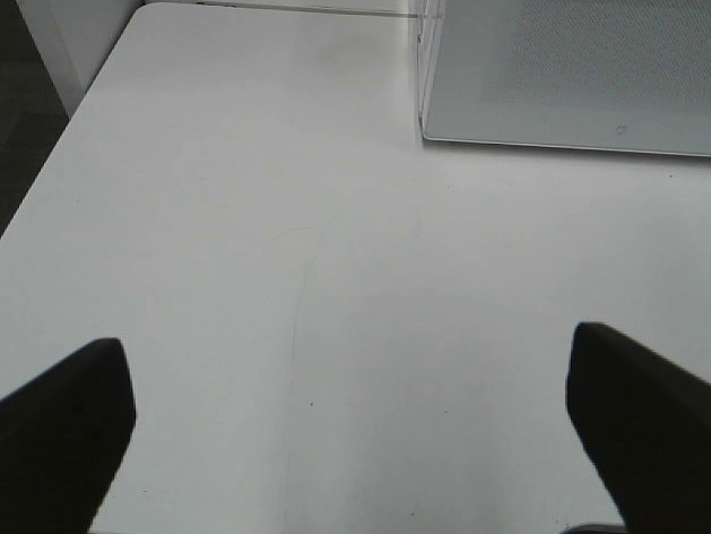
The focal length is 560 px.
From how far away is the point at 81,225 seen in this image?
47.5cm

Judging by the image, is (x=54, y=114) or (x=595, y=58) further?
(x=54, y=114)

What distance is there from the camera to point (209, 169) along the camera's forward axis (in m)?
0.520

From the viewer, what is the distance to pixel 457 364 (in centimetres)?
40.7

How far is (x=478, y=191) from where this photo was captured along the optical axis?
0.511 meters

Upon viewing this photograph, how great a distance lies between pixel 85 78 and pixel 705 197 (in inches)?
24.52

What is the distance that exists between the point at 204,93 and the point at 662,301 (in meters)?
0.477

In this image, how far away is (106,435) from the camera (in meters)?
0.111

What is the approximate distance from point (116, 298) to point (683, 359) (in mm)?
424

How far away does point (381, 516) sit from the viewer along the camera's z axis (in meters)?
0.346

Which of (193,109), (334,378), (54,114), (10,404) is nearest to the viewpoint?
(10,404)

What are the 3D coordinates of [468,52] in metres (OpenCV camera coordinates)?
(0.091, -0.173, 0.445)

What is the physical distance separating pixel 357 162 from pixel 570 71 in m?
0.199

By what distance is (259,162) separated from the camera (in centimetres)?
52.8

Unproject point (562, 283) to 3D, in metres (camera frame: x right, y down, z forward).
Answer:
(0.166, 0.013, 0.452)

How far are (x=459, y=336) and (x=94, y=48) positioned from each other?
1.616 feet

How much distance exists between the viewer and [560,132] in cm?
51.4

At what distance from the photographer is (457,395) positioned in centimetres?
39.3

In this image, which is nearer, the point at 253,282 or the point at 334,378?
the point at 334,378

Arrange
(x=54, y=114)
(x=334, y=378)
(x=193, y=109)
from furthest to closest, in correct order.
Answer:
1. (x=54, y=114)
2. (x=193, y=109)
3. (x=334, y=378)

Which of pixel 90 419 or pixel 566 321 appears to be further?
pixel 566 321

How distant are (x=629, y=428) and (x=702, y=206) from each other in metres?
0.488

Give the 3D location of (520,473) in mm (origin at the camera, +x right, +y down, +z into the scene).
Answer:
(105, 130, 363)
